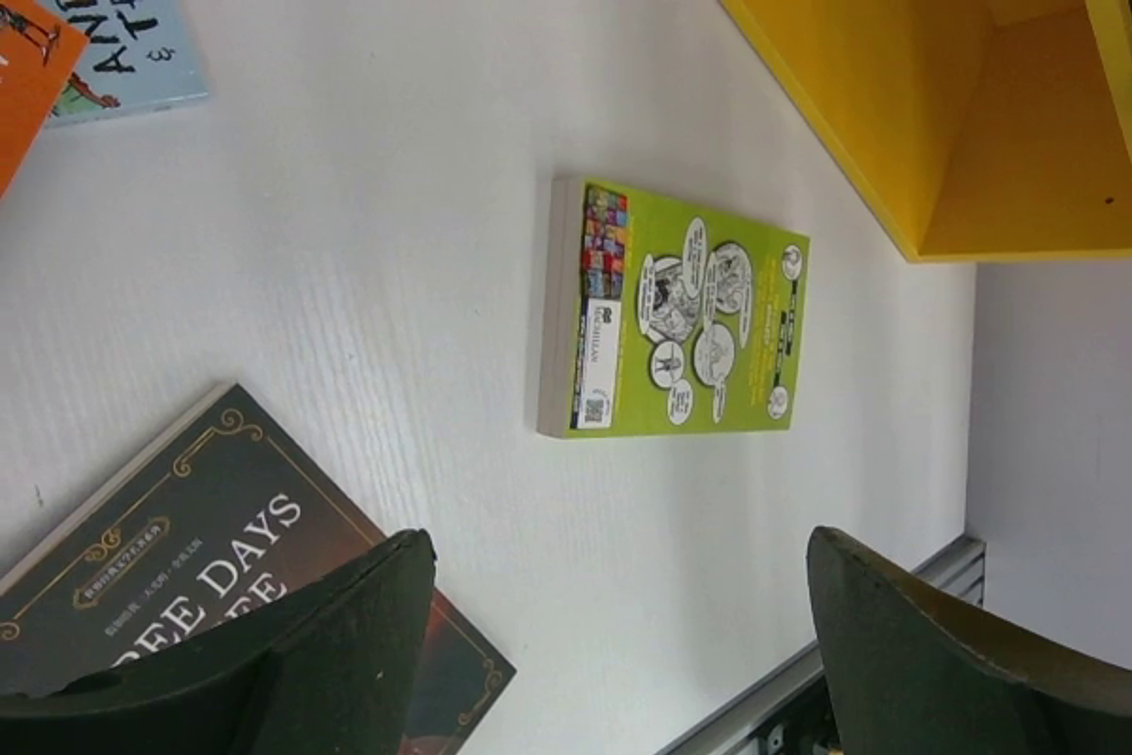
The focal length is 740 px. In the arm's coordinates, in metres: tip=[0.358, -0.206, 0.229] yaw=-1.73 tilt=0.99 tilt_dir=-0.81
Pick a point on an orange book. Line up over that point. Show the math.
Orange book: at (40, 46)
Spot straight below the gripper: (287, 451)
Error right in the image: about -0.072 m
Error up in the image: about 0.125 m
Image right, in the arm's axes = (cos(yaw), sin(yaw)) = (cos(-1.73), sin(-1.73)) = (-0.159, -0.987)
Image up, in the arm's axes = (-sin(yaw), cos(yaw)) = (0.987, -0.159)
Move = error right * image right + error up * image up = -0.072 * (-0.159, -0.987) + 0.125 * (0.987, -0.159) = (0.135, 0.051) m
Target = tip + move = (0.358, -0.206) + (0.135, 0.051) = (0.493, -0.155) m
Length of the move = sqrt(0.135^2 + 0.051^2) = 0.144 m
Lined up before moving (within 0.02 m)? 0.144 >= 0.02, so no
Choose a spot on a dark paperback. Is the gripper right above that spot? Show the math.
Dark paperback: at (223, 520)
Spot straight below the gripper: (287, 451)
Error right in the image: about -0.027 m
Error up in the image: about -0.024 m
Image right, in the arm's axes = (cos(yaw), sin(yaw)) = (cos(-1.73), sin(-1.73)) = (-0.159, -0.987)
Image up, in the arm's axes = (-sin(yaw), cos(yaw)) = (0.987, -0.159)
Move = error right * image right + error up * image up = -0.027 * (-0.159, -0.987) + (-0.024) * (0.987, -0.159) = (-0.019, 0.030) m
Target = tip + move = (0.358, -0.206) + (-0.019, 0.030) = (0.339, -0.176) m
Length of the move = sqrt((-0.019)^2 + 0.030^2) = 0.036 m
Lined up (within 0.02 m)? 0.036 >= 0.02, so no
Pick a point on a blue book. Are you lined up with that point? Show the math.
Blue book: at (140, 65)
Spot straight below the gripper: (287, 451)
Error right in the image: about -0.044 m
Error up in the image: about 0.135 m
Image right, in the arm's axes = (cos(yaw), sin(yaw)) = (cos(-1.73), sin(-1.73)) = (-0.159, -0.987)
Image up, in the arm's axes = (-sin(yaw), cos(yaw)) = (0.987, -0.159)
Move = error right * image right + error up * image up = -0.044 * (-0.159, -0.987) + 0.135 * (0.987, -0.159) = (0.140, 0.022) m
Target = tip + move = (0.358, -0.206) + (0.140, 0.022) = (0.498, -0.184) m
Length of the move = sqrt(0.140^2 + 0.022^2) = 0.142 m
Lined up (within 0.02 m)? 0.142 >= 0.02, so no
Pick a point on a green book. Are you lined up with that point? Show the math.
Green book: at (676, 297)
Spot straight below the gripper: (287, 451)
Error right in the image: about 0.209 m
Error up in the image: about 0.069 m
Image right, in the arm's axes = (cos(yaw), sin(yaw)) = (cos(-1.73), sin(-1.73)) = (-0.159, -0.987)
Image up, in the arm's axes = (-sin(yaw), cos(yaw)) = (0.987, -0.159)
Move = error right * image right + error up * image up = 0.209 * (-0.159, -0.987) + 0.069 * (0.987, -0.159) = (0.035, -0.217) m
Target = tip + move = (0.358, -0.206) + (0.035, -0.217) = (0.393, -0.423) m
Length of the move = sqrt(0.035^2 + (-0.217)^2) = 0.220 m
Lined up (within 0.02 m)? 0.220 >= 0.02, so no
